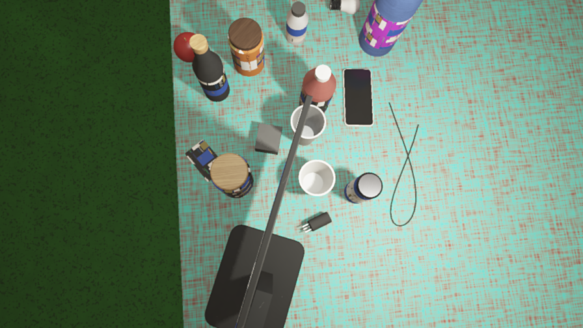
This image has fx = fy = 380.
- How far is the bottle seen at [209, 69] from me, looking through this camera?
- Around 73.6 cm
- Please determine how far apart point [327, 222] and the bulb seen at [345, 6] are.
- Around 52.0 cm
- Can you tell how far the charger seen at [318, 222] is from the camera?
- Around 81.4 cm
- is point [217, 56] closer than 45 cm to the camera
Return a boolean.
- False
- I need to know if the can seen at [364, 188] is closer than 30 cm to the camera. Return a boolean.
- False
- Find the distance between point [327, 222] and the camera.
- Around 81.8 cm
- camera to the bulb seen at [345, 6] distance pls
- Around 91.4 cm
- How far off is the can seen at [364, 188] from the charger seen at [318, 222]?
- Around 13.9 cm
